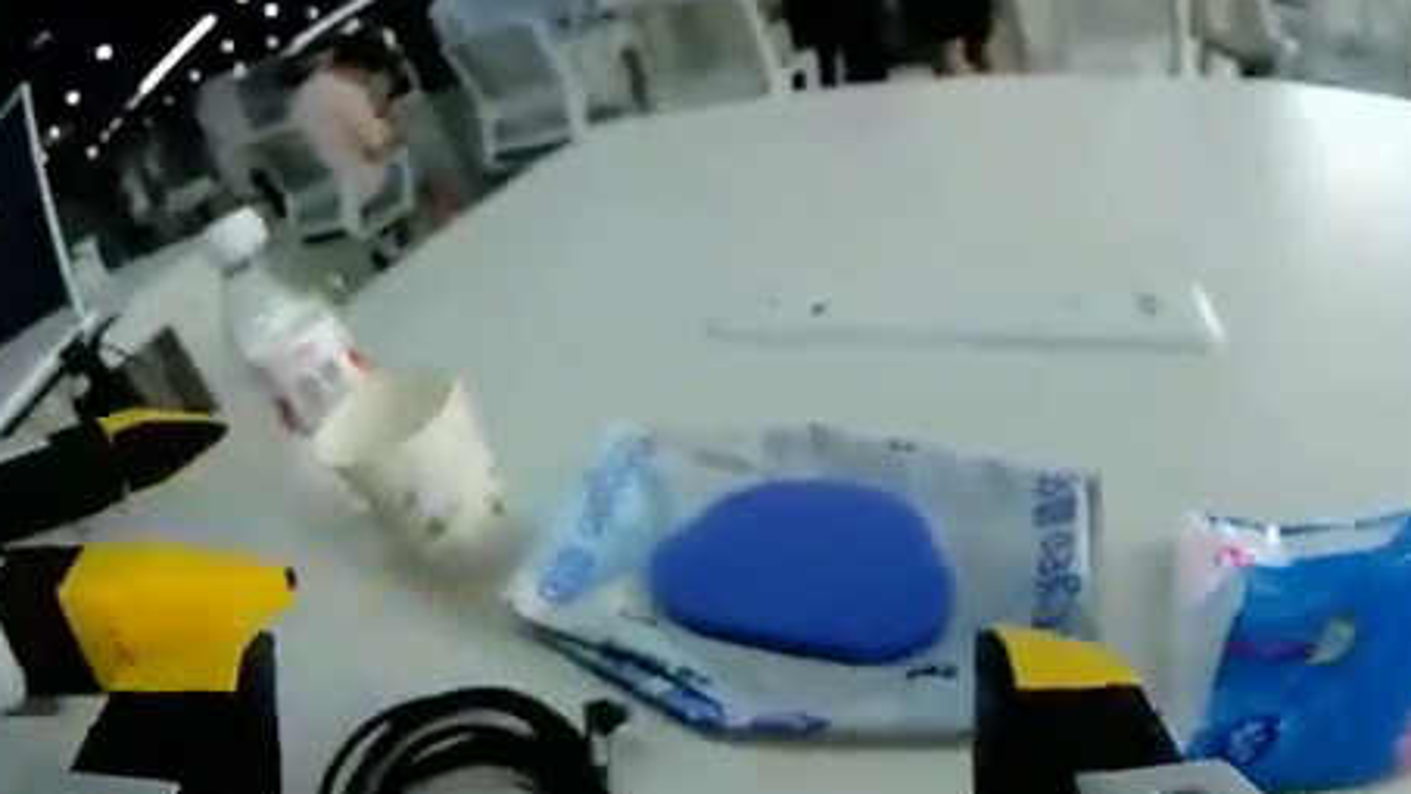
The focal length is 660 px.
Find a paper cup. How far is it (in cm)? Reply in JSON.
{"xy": [415, 443], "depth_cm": 24.1}
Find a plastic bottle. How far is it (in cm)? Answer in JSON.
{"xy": [291, 337], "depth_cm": 28.8}
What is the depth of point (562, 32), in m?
2.279
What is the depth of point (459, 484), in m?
0.261
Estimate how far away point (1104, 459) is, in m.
0.213
